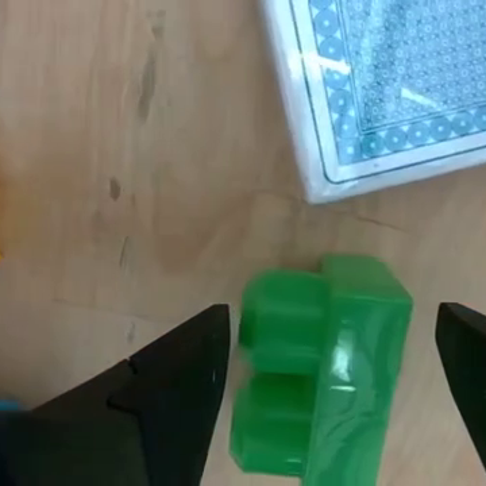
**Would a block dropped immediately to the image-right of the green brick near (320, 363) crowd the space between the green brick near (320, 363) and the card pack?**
yes

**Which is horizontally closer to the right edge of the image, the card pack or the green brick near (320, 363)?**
the card pack

